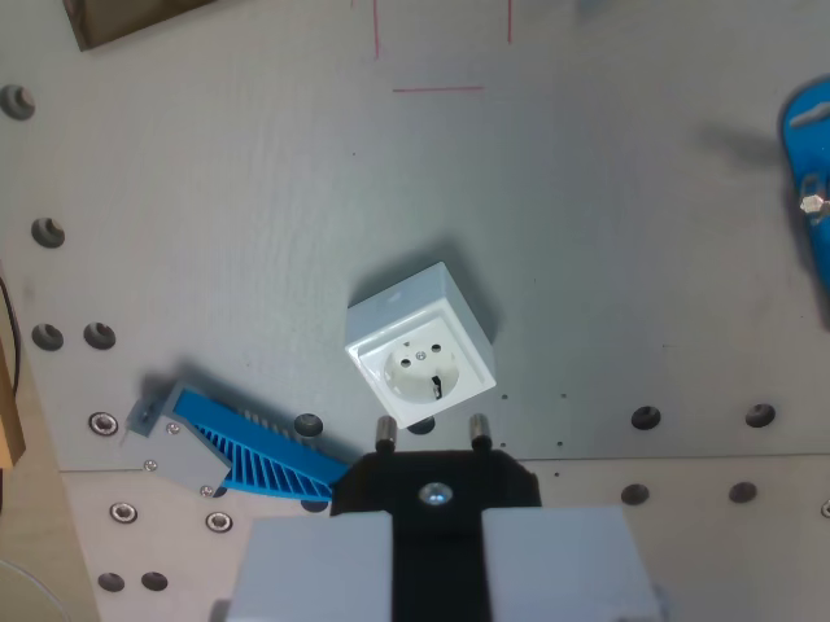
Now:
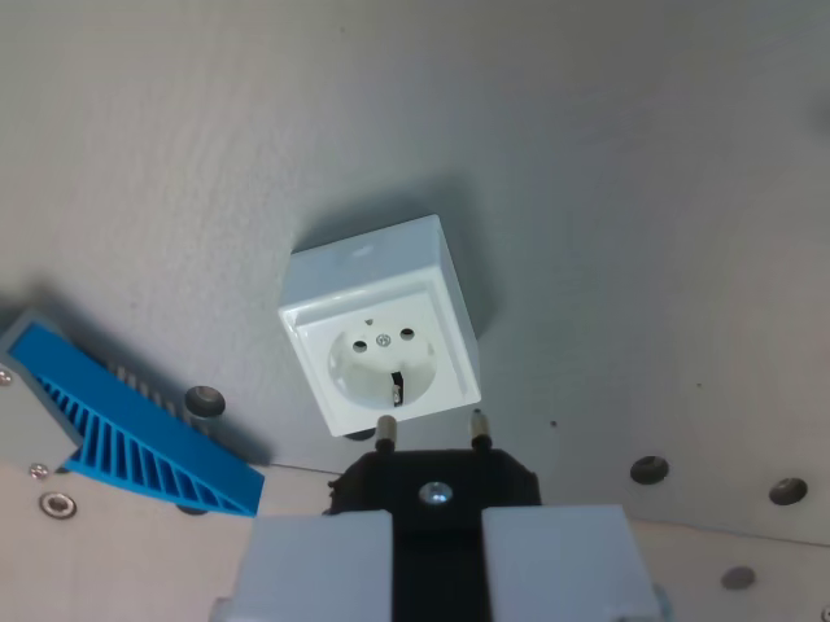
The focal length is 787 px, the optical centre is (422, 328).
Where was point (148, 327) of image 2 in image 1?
[260, 378]
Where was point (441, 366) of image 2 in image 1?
[462, 365]
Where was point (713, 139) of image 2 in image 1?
[622, 172]
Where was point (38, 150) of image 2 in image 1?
[170, 273]
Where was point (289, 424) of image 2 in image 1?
[370, 430]
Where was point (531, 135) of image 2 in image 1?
[494, 196]
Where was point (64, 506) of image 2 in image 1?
[223, 522]
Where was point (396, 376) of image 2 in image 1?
[435, 379]
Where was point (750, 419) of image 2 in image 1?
[712, 364]
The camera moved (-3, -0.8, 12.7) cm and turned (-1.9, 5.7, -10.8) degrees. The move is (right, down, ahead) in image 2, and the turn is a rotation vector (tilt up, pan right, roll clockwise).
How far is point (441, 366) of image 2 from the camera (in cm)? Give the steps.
Same point in image 1: (462, 365)
Lens distortion: small
Corrected for the turn = (462, 365) rotated by (1.9, -5.7, 10.8) degrees = (379, 338)
Shift in x = 379 - 441 = -62 px
Pixels from centre = 379 - 422 = -43 px
Depth = (focal length * move right - pixels from centre * move ahead) / shift = (787 * (-3) - (-43) * 12.7) / (-62) = (-2361 - (-546.1)) / (-62) = -1814.9 / (-62) = 29.3 cm
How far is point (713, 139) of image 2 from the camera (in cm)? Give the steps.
Same point in image 1: (622, 172)
Lens distortion: small
Corrected for the turn = (622, 172) rotated by (1.9, -5.7, 10.8) degrees = (569, 181)
Shift in x = 569 - 713 = -144 px
Pixels from centre = 569 - 422 = 147 px
Depth = (focal length * move right - pixels from centre * move ahead) / shift = (787 * (-3) - 147 * 12.7) / (-144) = (-2361 - 1866.9) / (-144) = -4227.9 / (-144) = 29.4 cm
